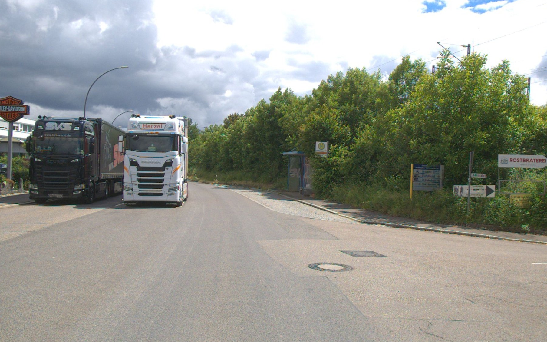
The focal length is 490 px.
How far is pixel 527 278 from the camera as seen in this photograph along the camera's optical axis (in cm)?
841

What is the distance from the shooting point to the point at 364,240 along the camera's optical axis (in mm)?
12316

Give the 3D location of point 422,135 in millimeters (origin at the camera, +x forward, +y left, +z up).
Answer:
(22872, -6985, 1589)

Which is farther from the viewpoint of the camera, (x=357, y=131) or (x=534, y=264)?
(x=357, y=131)

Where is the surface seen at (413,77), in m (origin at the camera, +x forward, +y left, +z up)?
(26.37, -7.56, 4.83)

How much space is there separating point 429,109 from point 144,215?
1361cm

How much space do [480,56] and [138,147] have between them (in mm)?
15698

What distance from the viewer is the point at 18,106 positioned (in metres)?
28.2

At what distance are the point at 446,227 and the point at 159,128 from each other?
1249cm

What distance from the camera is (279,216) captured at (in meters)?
18.2

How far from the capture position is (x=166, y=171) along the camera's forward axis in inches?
840

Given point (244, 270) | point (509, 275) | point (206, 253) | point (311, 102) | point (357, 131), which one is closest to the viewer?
point (244, 270)

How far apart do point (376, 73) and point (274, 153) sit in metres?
14.4

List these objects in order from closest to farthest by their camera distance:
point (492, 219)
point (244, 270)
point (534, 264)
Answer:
point (244, 270) → point (534, 264) → point (492, 219)

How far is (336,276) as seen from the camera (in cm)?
750

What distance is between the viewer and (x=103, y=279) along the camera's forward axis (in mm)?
7008

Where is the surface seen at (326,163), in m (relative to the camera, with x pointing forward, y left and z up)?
(30.33, -3.30, 0.43)

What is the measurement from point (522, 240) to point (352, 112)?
1767 cm

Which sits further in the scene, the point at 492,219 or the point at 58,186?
the point at 58,186

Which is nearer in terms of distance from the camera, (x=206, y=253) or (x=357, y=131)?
(x=206, y=253)

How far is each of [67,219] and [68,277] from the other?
8988mm

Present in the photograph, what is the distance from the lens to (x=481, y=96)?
2025cm

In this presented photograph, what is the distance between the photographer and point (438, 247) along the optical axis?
467 inches
